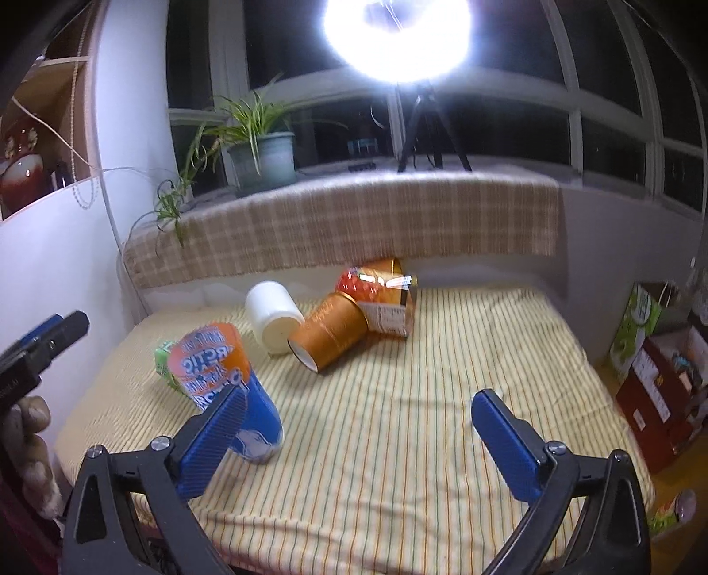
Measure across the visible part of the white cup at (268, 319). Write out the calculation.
Actual size ≈ 6.5 cm
Edges: (254, 329), (295, 303)
Size in the image = sqrt((295 - 254)^2 + (329 - 303)^2) = 49 px
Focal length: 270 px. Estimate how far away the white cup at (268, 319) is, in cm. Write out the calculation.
Distance from the camera = focal length * actual size / size in the image = 270 * 6.5 / 49 = 35.8 cm
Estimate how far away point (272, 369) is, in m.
0.340
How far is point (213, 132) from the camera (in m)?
0.398
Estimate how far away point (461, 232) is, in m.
0.403
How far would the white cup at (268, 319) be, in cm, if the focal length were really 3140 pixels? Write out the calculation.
Distance from the camera = focal length * actual size / size in the image = 3140 * 6.5 / 49 = 416.5 cm
